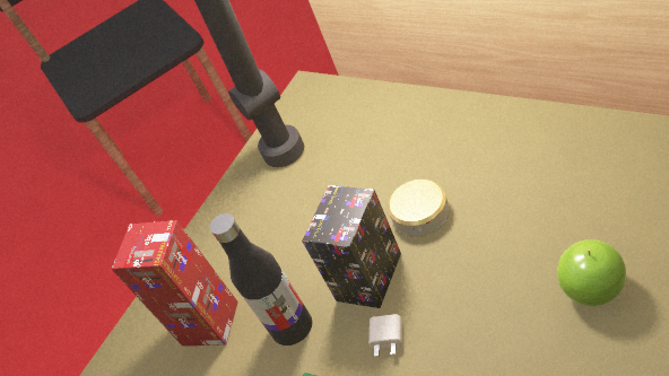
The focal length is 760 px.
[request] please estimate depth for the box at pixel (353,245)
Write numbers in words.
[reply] ninety-three centimetres
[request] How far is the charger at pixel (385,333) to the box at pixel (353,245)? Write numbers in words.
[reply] thirteen centimetres
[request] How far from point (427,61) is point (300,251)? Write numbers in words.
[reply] forty-eight centimetres
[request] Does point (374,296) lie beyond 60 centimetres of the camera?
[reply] yes
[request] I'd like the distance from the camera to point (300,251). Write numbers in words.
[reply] one hundred thirteen centimetres
